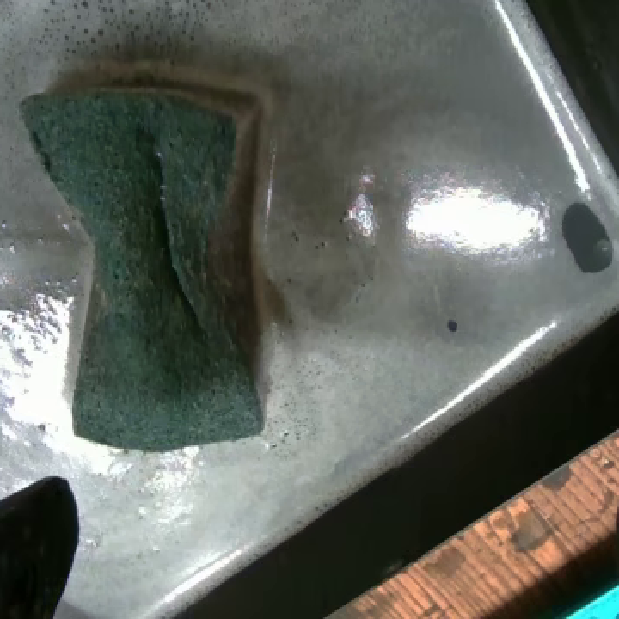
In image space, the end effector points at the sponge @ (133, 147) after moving up.
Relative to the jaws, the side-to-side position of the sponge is five centimetres left.
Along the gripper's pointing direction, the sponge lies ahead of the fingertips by five centimetres.
